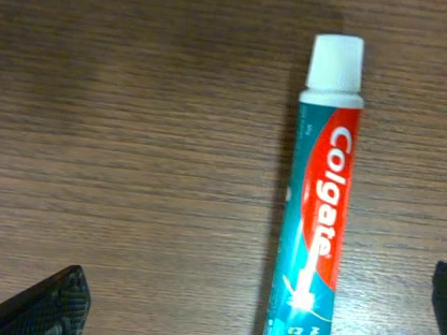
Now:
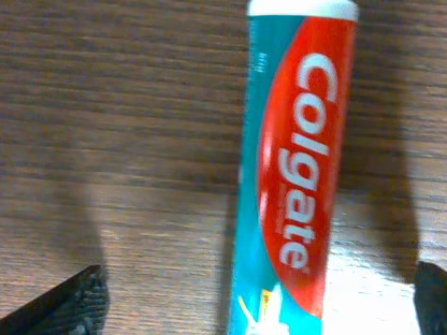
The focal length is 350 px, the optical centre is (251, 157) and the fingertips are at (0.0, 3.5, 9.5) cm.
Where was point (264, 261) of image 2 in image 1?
[302, 249]
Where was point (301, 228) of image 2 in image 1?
[327, 228]
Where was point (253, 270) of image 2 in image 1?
[293, 255]
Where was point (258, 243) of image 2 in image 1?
[299, 237]
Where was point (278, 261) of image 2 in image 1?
[311, 249]
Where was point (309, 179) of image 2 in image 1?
[334, 198]
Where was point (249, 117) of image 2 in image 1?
[298, 160]
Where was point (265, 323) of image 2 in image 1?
[299, 292]
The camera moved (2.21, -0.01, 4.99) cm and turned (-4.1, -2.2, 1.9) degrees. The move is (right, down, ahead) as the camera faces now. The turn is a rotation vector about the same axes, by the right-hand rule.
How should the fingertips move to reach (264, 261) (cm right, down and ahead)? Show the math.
Match in image 1: (302, 249)
Lens distortion: small
Corrected for the turn = (302, 249) rotated by (4.1, 2.2, -1.9) degrees = (317, 221)
Disparity in x = 317 - 264 = 53 px
Pixels from centre = 317 - 251 = 66 px
Depth = (focal length * move right - pixels from centre * move ahead) / disparity = (350 * 2.21 - 66 * 4.99) / 53 = (773.5 - 329.34) / 53 = 444.16 / 53 = 8.4 cm
Right of the camera = (x - centre x) * depth / focal length = (264 - 251) * 8.4 / 350 = 0.3 cm
Down from the camera = (y - centre y) * depth / focal length = (261 - 157) * 8.4 / 350 = 2.5 cm
From the fingertips = (right, down, depth) - fingertips = (0.3, 2.5, 8.4) - (0.0, 3.5, 9.5) = (0.3, -1.0, -1.1) cm
If I closed now, would that point be between the fingertips? maybe
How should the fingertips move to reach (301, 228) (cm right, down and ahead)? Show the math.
Match in image 1: (327, 228)
Lens distortion: small
Corrected for the turn = (327, 228) rotated by (4.1, 2.2, -1.9) degrees = (342, 200)
Disparity in x = 342 - 301 = 41 px
Pixels from centre = 342 - 251 = 91 px
Depth = (focal length * move right - pixels from centre * move ahead) / disparity = (350 * 2.21 - 91 * 4.99) / 41 = (773.5 - 454.09) / 41 = 319.41 / 41 = 7.8 cm
Right of the camera = (x - centre x) * depth / focal length = (301 - 251) * 7.8 / 350 = 1.1 cm
Down from the camera = (y - centre y) * depth / focal length = (228 - 157) * 7.8 / 350 = 1.6 cm
From the fingertips = (right, down, depth) - fingertips = (1.1, 1.6, 7.8) - (0.0, 3.5, 9.5) = (1.1, -1.9, -1.7) cm
If I closed now, would that point be between the fingertips? no
